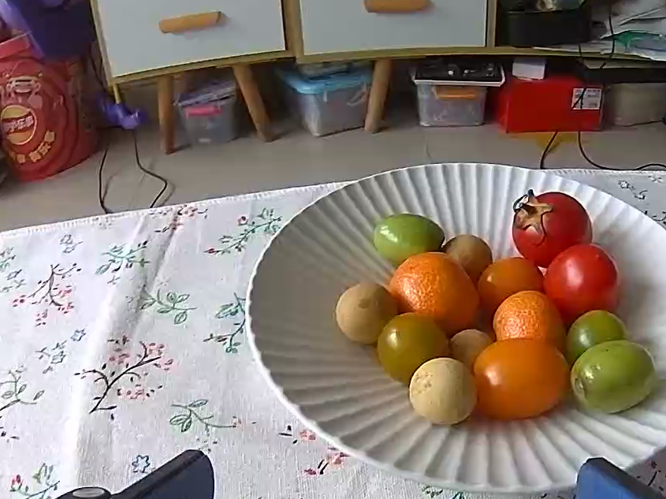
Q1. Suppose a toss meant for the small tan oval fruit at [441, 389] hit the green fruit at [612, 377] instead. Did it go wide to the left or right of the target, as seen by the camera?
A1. Right

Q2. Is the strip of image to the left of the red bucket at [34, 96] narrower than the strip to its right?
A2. Yes

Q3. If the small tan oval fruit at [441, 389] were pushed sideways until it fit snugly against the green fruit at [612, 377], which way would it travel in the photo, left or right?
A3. Right

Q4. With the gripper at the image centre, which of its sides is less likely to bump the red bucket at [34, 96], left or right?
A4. Right

